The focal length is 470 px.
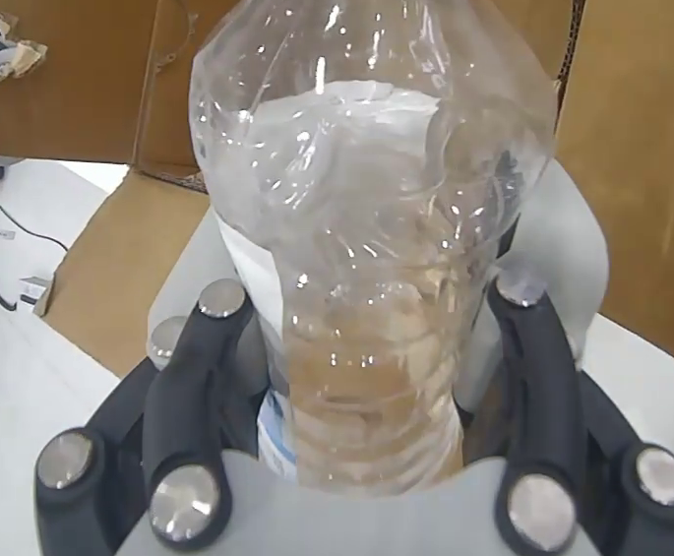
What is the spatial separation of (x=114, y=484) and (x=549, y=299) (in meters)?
0.08

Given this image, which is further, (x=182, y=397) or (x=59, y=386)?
(x=59, y=386)

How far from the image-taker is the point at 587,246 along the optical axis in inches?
3.68

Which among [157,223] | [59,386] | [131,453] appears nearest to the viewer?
[131,453]

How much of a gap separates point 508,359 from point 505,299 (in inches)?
0.44

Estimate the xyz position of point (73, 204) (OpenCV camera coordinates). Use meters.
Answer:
(-1.012, -0.282, 1.836)

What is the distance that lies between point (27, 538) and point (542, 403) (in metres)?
2.56

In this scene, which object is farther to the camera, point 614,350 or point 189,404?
point 614,350

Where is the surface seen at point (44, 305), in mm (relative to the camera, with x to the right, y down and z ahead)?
(-201, 18, 343)

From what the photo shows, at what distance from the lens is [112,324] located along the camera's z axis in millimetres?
313

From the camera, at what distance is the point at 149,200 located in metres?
0.34

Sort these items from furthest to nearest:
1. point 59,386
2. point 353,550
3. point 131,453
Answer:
point 59,386 > point 131,453 > point 353,550

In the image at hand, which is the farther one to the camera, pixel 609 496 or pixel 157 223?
pixel 157 223

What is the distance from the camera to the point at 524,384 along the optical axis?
7.5cm

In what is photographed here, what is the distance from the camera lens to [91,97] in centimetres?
30.8

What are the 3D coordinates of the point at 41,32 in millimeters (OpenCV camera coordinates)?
(-180, -145, 268)

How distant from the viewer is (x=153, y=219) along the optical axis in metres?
0.33

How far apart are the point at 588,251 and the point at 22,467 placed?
2.50 m

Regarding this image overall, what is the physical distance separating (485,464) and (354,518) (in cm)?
1.9

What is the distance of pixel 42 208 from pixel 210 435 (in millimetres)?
2237

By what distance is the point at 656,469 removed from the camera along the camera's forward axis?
0.225 ft

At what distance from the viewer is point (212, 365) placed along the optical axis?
0.272ft

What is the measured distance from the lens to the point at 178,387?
81mm
